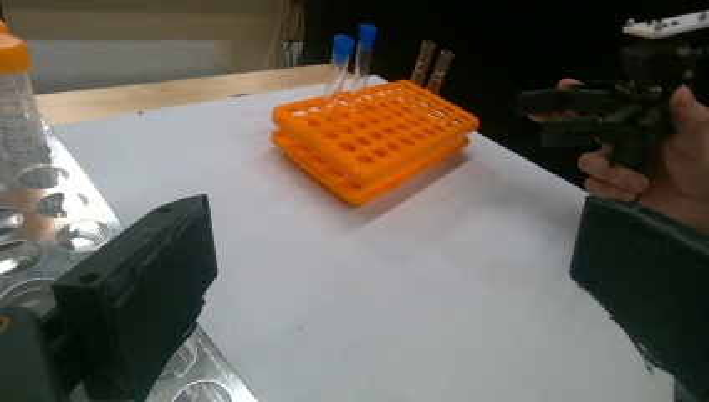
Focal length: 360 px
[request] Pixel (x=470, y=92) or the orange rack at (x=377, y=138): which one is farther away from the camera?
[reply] pixel (x=470, y=92)
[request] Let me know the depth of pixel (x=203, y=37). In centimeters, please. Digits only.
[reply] 156
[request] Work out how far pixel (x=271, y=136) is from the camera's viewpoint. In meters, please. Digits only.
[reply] 0.36
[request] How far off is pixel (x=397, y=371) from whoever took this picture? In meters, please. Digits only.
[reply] 0.22
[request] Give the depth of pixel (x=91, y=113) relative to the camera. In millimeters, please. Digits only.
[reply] 378
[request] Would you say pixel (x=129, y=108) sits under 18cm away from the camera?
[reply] Nope.
